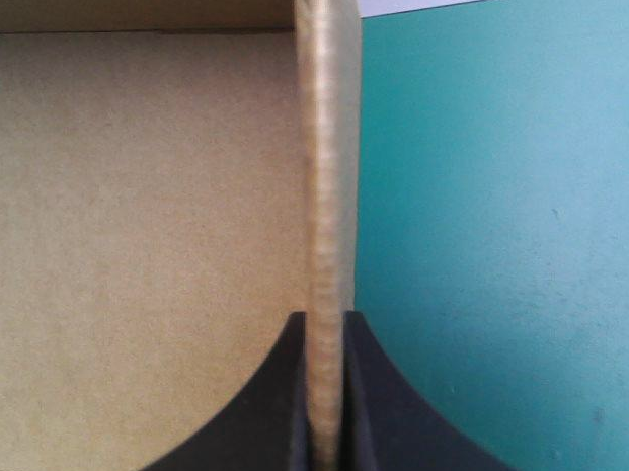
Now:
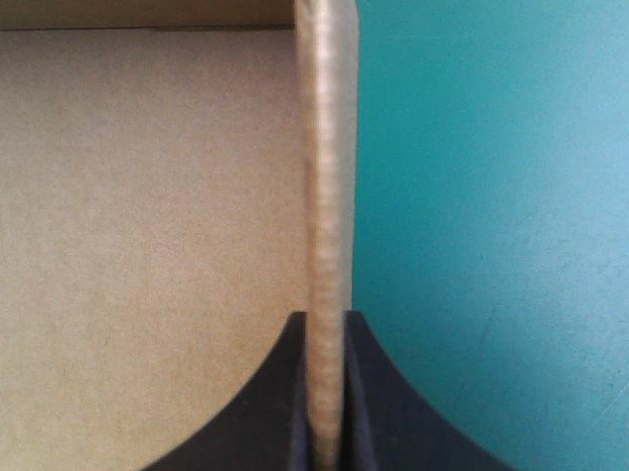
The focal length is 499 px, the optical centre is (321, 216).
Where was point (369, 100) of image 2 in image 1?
hidden
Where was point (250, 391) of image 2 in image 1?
on the gripper
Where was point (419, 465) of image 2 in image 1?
on the gripper
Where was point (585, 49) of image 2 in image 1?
[414, 64]
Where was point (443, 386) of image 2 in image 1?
hidden
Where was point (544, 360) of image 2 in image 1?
[396, 303]
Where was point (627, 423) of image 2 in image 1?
[454, 340]
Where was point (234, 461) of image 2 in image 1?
on the gripper
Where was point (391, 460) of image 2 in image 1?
on the gripper
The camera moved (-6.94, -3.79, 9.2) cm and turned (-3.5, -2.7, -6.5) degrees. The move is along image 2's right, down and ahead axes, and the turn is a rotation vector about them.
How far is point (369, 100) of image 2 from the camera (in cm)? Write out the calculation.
Same point in image 1: hidden, so can't triangulate
Depth: about 46.5 cm
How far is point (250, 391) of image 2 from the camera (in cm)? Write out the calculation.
Same point in image 1: it moves with the camera, so can't triangulate
Depth: about 8.3 cm
